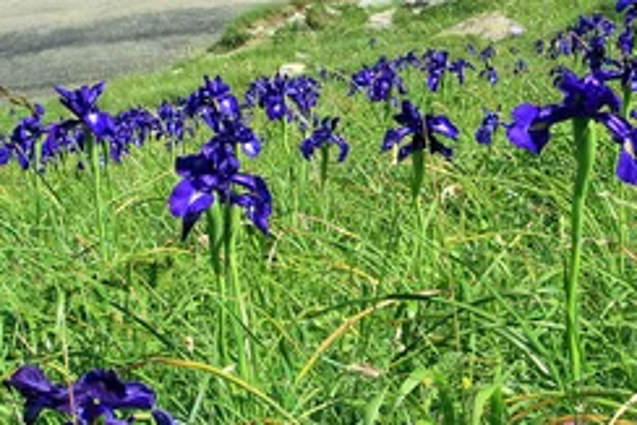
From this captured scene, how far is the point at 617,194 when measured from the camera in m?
4.10

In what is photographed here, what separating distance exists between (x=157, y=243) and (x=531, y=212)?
1.59 meters

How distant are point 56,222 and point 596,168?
2478 millimetres

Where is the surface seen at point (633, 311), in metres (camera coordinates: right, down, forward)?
(0.90, 0.28, 3.07)

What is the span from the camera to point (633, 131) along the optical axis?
7.57ft

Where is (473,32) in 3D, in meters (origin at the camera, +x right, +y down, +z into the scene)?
(2.57, -2.98, 17.45)

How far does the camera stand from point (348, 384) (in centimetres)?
288

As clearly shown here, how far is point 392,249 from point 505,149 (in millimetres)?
2166

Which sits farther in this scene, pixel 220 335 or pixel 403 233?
pixel 403 233

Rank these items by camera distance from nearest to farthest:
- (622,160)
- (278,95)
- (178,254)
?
(622,160) < (178,254) < (278,95)

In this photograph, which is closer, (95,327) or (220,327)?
(220,327)

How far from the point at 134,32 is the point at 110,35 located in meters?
0.65

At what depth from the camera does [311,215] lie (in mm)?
4611

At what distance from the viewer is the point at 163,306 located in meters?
3.68

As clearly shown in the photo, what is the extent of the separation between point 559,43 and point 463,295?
9816 millimetres

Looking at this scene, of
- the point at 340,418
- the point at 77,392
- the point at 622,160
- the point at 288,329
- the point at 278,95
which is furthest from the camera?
the point at 278,95

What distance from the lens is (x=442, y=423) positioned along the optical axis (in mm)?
2533

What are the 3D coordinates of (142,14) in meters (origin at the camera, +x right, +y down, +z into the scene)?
(-5.35, -6.04, 32.38)

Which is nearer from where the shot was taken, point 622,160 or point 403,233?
point 622,160

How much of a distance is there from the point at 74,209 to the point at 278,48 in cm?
1677

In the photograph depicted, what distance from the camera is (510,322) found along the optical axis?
300 centimetres

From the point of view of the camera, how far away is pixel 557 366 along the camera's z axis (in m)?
2.73

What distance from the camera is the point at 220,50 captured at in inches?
977
